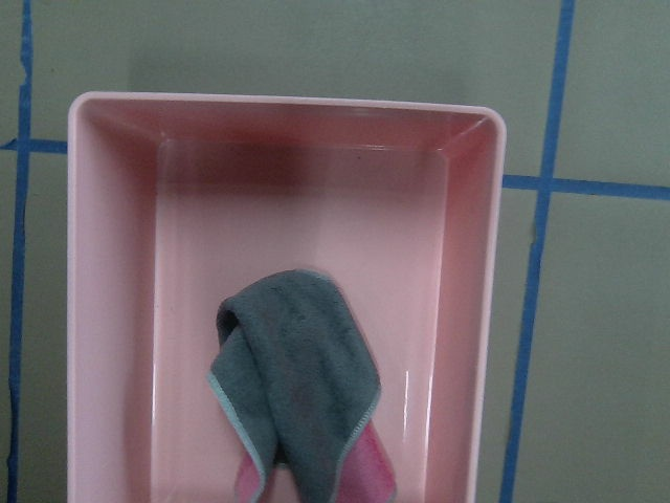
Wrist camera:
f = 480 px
If you measured from the camera, would the spot at (97, 188) or the spot at (625, 331) be closer?
(A) the spot at (97, 188)
(B) the spot at (625, 331)
A
What's the depth to the spot at (14, 452)?
(A) 0.179 m
(B) 0.398 m
(C) 0.594 m
(D) 0.267 m
B
does the spot at (637, 148) exceed 0.8 m in distance from the camera
(A) Yes
(B) No
B
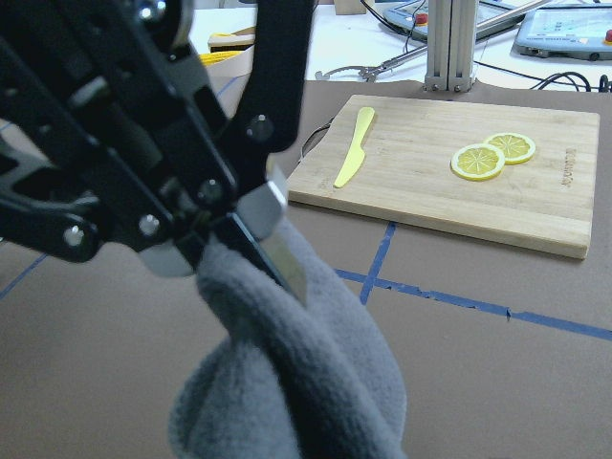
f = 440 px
If you measured from the camera, would the spot at (370, 24) or the spot at (47, 142) be closer?
(A) the spot at (47, 142)
(B) the spot at (370, 24)
A
What's the depth to the spot at (304, 212)?
(A) 1.019 m
(B) 1.980 m
(C) 0.524 m
C
does the spot at (396, 434) exceed 0.08 m in distance from the camera
(A) Yes
(B) No
A
